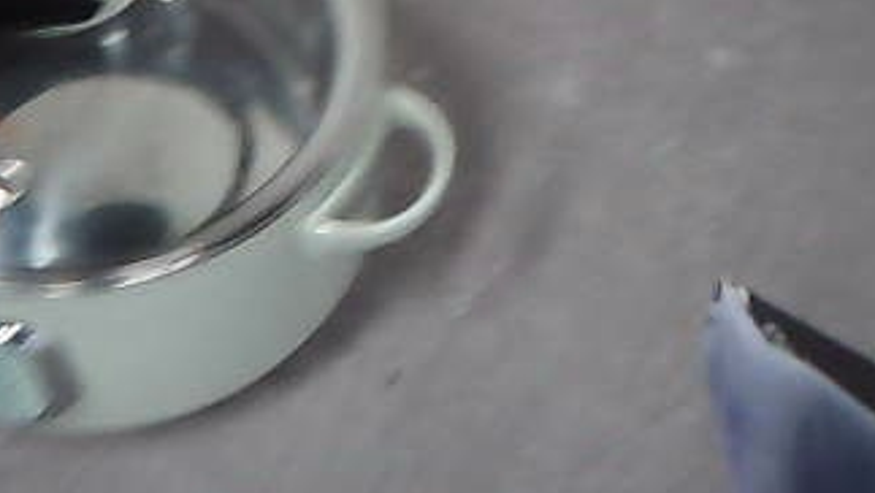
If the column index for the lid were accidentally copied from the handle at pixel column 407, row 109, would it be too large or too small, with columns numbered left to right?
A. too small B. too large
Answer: B.
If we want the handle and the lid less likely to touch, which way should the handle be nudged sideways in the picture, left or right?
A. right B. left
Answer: A.
